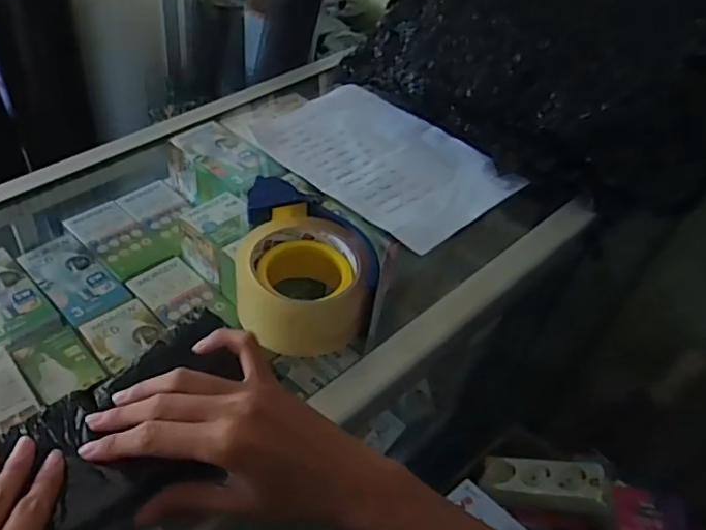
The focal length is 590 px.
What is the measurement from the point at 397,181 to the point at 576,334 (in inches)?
38.54

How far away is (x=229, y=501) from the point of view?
291 millimetres

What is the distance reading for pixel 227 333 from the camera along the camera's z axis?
317mm

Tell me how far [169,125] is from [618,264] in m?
1.053

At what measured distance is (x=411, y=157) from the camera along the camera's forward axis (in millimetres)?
653

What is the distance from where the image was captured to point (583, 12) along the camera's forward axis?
68.3 cm

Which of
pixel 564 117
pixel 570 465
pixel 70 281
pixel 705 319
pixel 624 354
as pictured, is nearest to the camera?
pixel 70 281

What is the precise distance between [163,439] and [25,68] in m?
1.198

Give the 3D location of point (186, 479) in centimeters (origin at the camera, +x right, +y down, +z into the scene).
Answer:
(-8.6, 11.1, 28.7)

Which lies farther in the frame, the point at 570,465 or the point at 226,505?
the point at 570,465

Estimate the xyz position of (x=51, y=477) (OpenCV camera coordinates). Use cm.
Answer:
(-14.9, 10.5, 26.6)

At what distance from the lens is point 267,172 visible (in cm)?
60.8

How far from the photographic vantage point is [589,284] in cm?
139.6

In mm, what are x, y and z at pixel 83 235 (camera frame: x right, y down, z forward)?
(-285, -31, 591)

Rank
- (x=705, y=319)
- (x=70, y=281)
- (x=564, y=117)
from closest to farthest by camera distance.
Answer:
(x=70, y=281)
(x=564, y=117)
(x=705, y=319)

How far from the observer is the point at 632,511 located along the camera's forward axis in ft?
2.601

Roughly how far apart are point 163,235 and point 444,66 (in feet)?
1.158

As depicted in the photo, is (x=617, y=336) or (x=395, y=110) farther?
(x=617, y=336)

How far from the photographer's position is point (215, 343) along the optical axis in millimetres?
319

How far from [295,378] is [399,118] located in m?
0.333

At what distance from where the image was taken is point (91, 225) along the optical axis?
0.604 metres

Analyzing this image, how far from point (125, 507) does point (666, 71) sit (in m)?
0.659

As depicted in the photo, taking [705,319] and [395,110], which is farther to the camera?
[705,319]
